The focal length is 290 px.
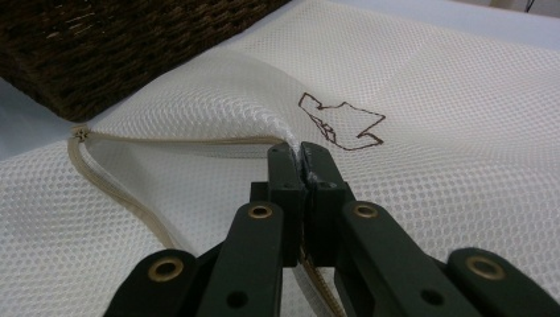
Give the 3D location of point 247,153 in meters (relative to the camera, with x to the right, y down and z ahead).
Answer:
(-0.019, -0.002, 0.169)

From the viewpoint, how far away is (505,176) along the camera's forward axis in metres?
0.133

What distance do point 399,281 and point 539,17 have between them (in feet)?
1.200

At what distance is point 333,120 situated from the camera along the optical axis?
0.208m

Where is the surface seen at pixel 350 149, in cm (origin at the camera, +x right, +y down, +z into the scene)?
(4.6, -0.5, 18.7)

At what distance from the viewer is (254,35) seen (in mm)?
305

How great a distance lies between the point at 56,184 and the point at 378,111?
7.85 inches

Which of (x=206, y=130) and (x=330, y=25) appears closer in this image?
(x=206, y=130)

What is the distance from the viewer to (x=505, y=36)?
0.265 m

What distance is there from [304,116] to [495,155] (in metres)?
0.122

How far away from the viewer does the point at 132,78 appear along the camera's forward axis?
24.5 cm

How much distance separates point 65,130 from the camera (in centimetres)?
23.1

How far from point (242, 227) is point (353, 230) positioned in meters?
0.026

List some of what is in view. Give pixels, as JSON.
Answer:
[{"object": "mesh", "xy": [428, 164]}]

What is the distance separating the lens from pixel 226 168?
0.178 metres

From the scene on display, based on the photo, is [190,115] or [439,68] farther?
[439,68]

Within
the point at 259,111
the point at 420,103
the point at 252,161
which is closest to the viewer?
the point at 259,111

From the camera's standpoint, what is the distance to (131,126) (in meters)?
0.165
